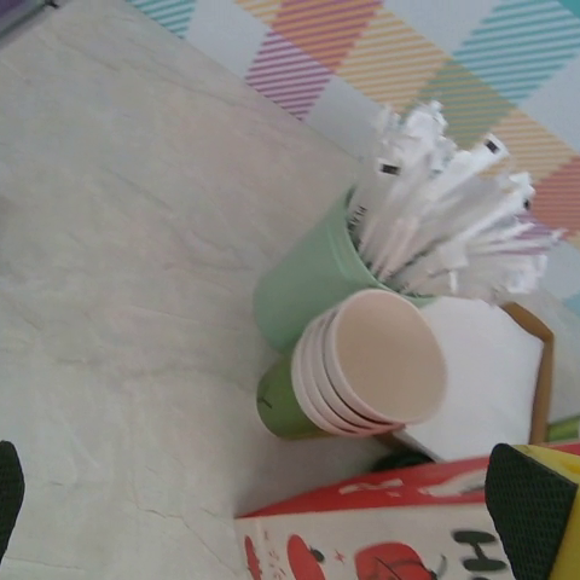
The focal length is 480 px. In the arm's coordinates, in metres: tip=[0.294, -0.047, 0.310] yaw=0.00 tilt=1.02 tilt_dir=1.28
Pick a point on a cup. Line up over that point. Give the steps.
Cup: at (323, 271)
Going straight down, the gripper lands at: (75, 527)
Error right in the image ≈ 0.135 m
Error up in the image ≈ 0.169 m
Image right, in the arm's axes = (cos(yaw), sin(yaw)) = (cos(0.00), sin(0.00)) = (1.000, 0.000)
Image up, in the arm's axes = (-sin(yaw), cos(yaw)) = (0.000, 1.000)
Move = error right * image right + error up * image up = 0.135 * (1.000, 0.000) + 0.169 * (0.000, 1.000) = (0.135, 0.169) m
New position = tip + move = (0.294, -0.047) + (0.135, 0.169) = (0.429, 0.122) m
Length of the move = sqrt(0.135^2 + 0.169^2) = 0.216 m
Lined up before the move (within 0.02 m)? 0.216 >= 0.02, so no
